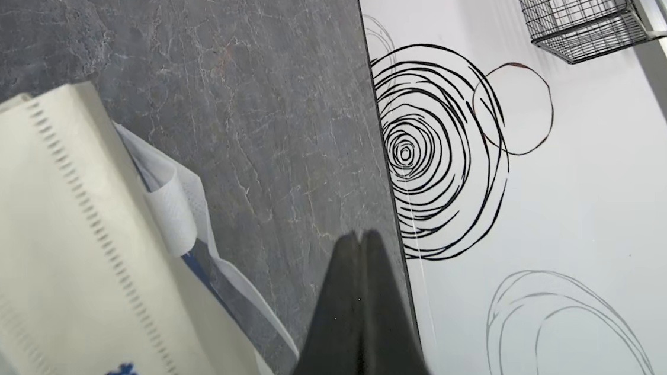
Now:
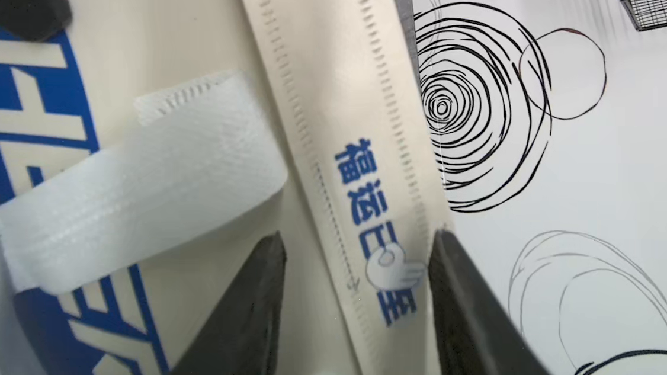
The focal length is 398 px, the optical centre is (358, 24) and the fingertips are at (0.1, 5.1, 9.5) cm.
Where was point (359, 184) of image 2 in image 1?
out of view
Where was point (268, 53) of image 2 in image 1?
out of view
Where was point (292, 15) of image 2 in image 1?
[15, 280]
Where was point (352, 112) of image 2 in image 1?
[108, 342]
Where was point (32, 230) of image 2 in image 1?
out of view
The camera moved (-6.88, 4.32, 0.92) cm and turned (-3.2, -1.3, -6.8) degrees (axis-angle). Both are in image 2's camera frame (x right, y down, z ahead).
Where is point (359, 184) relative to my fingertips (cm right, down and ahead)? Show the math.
In image 1: out of view, so can't triangulate
Depth ≈ 9.9 cm
Right of the camera ≈ 0.0 cm
Down from the camera ≈ 3.7 cm
From the fingertips = (right, down, depth) − fingertips = (0.0, 3.7, 9.9) − (0.1, 5.1, 9.5) = (-0.1, -1.4, 0.4) cm
Is that point where the fingertips would close? maybe
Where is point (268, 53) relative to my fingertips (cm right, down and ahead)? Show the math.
In image 1: out of view, so can't triangulate
Depth ≈ 9.0 cm
Right of the camera = (x − centre x) × depth / focal length = (268 − 358) × 9.0 / 398 = -2.0 cm
Down from the camera = (y − centre y) × depth / focal length = (53 − 24) × 9.0 / 398 = 0.7 cm
From the fingertips = (right, down, depth) − fingertips = (-2.0, 0.7, 9.0) − (0.1, 5.1, 9.5) = (-2.1, -4.4, -0.5) cm
Is that point where the fingertips would close? no
